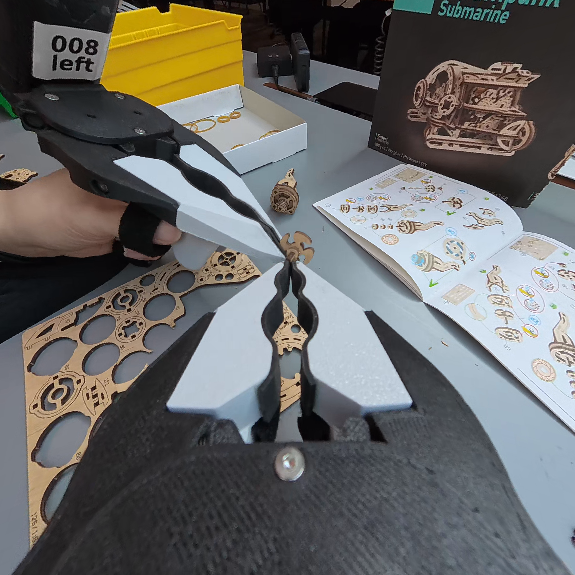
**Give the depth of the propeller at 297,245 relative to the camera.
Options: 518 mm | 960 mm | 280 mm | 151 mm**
151 mm

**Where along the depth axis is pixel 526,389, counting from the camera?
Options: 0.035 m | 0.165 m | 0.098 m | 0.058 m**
0.165 m

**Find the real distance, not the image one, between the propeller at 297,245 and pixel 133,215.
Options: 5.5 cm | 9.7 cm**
9.7 cm

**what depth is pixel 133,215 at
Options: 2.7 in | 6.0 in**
6.0 in

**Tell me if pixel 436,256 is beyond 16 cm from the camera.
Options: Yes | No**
Yes

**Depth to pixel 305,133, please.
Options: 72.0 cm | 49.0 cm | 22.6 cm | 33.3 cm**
33.3 cm

